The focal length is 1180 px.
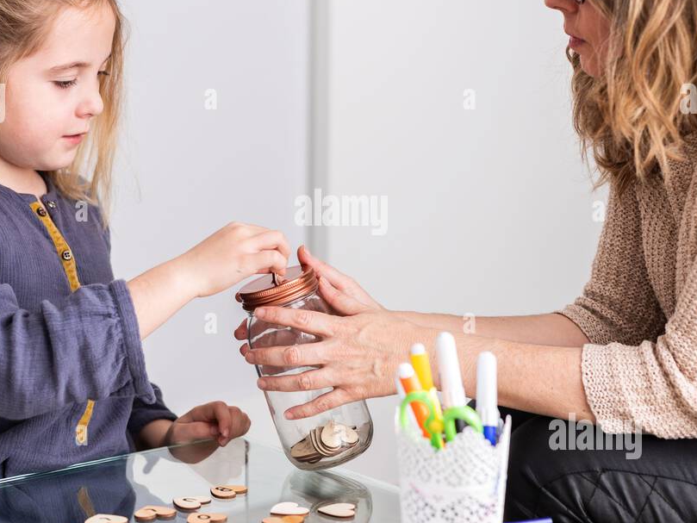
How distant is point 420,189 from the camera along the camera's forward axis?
2637mm

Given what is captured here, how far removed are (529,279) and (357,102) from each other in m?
0.57

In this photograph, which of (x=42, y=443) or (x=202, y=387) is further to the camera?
(x=202, y=387)

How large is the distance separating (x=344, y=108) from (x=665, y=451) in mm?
1619

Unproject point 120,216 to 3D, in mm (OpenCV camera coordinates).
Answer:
(-448, -88, 2319)

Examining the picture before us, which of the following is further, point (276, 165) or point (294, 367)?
point (276, 165)

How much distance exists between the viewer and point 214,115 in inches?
97.0

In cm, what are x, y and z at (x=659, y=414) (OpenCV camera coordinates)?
(28, 14, 108)

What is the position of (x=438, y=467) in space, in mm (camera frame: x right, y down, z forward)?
(62, 141, 814)

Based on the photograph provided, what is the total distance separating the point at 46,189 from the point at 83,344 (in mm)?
333

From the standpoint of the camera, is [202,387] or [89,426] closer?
[89,426]

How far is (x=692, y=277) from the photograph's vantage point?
3.58 ft

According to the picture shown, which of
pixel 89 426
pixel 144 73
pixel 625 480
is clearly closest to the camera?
pixel 625 480

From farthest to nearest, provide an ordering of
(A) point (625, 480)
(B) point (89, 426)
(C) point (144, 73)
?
(C) point (144, 73) → (B) point (89, 426) → (A) point (625, 480)

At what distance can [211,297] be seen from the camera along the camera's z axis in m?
2.58

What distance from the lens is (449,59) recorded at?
260 cm

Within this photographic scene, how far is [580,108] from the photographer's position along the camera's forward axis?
4.45 ft

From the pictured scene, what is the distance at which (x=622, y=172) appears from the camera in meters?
1.29

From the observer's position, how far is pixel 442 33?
2.59 meters

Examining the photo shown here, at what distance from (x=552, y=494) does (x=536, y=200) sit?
1.62 metres

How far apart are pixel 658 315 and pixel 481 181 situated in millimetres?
1287

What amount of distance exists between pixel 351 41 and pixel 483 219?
1.62ft

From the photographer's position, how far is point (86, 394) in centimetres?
111
